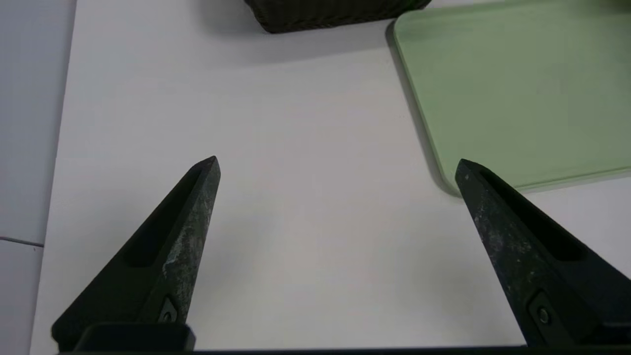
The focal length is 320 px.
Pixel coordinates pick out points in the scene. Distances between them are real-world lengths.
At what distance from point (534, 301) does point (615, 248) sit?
34.9 centimetres

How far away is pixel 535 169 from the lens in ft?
1.16

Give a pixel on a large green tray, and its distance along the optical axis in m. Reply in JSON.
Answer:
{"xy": [517, 84], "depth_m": 0.397}

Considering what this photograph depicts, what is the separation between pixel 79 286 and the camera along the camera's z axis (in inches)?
12.25

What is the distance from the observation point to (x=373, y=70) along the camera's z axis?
408 mm

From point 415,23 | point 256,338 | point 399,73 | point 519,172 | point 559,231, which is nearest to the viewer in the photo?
point 559,231

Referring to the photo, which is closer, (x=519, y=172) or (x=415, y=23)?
(x=519, y=172)

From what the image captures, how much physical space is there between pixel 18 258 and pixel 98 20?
1.098 ft

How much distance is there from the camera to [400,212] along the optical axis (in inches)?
13.33

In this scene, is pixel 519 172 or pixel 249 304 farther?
pixel 519 172

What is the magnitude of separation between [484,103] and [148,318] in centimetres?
42.0

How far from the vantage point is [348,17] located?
417mm

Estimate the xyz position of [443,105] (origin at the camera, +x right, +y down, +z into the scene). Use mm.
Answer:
(156, -90, 385)

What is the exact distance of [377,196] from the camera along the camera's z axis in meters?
0.34

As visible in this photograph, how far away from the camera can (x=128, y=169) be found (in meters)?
0.36

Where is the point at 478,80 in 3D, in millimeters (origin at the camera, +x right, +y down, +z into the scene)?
(208, -126, 400)

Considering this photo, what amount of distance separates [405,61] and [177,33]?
0.31 m

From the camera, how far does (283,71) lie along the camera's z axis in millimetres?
408
